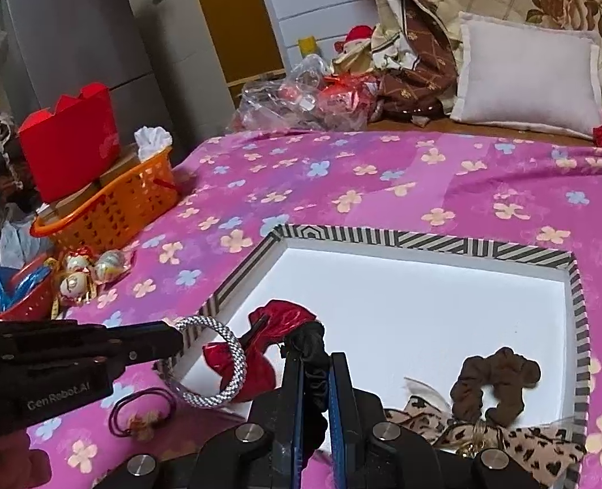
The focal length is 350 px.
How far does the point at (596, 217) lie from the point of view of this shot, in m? 0.330 m, roughly.
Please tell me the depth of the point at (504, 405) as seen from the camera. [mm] About 172 mm.
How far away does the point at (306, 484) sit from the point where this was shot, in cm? About 19.6 cm from the camera.
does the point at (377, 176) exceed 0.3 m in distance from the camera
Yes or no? Yes
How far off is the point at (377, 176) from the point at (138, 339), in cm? They're about 46.1 cm apart.
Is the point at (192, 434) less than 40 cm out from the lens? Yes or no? Yes
